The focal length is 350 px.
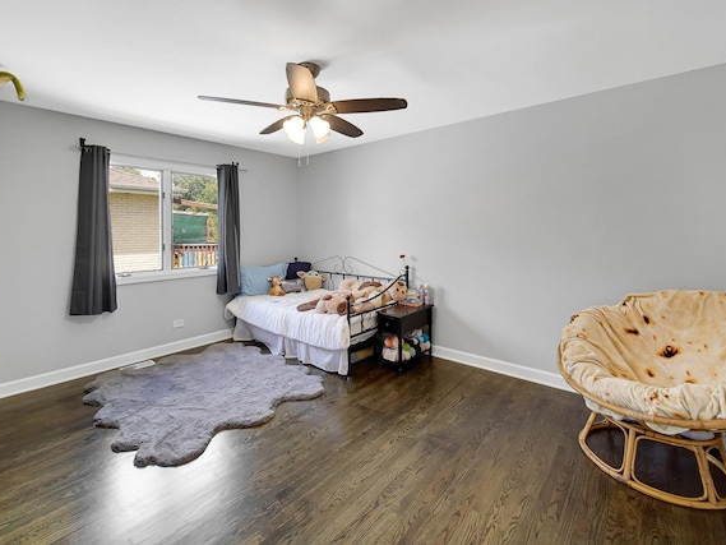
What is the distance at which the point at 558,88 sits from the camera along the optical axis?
2.85m

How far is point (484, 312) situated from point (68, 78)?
4.09 m

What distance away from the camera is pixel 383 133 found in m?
4.11

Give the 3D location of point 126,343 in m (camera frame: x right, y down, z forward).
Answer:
(-2.59, 0.78, 3.87)

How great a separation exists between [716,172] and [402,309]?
277 cm

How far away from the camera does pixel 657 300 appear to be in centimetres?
253

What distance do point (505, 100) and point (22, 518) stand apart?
169 inches

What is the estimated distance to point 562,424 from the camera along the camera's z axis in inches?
103

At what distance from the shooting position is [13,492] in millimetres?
1979

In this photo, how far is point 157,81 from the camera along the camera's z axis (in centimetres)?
268

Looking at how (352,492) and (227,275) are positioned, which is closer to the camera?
(352,492)

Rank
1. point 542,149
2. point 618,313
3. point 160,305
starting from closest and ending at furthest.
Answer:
point 618,313 < point 542,149 < point 160,305

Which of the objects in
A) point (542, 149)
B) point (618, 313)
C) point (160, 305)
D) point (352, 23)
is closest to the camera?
point (352, 23)

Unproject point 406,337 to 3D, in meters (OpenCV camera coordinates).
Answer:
(0.48, 0.71, 3.82)

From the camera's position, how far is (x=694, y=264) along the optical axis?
2606 millimetres

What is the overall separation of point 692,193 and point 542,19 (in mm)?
1814

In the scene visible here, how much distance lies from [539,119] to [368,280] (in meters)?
2.61

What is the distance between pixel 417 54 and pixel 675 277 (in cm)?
257

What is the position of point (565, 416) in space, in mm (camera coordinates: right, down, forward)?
(1595, 1133, 2723)

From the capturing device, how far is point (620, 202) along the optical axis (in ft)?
9.42

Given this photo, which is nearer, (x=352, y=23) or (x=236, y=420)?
(x=352, y=23)

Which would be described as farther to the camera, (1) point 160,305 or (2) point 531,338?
(1) point 160,305

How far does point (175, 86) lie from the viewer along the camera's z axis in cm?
277
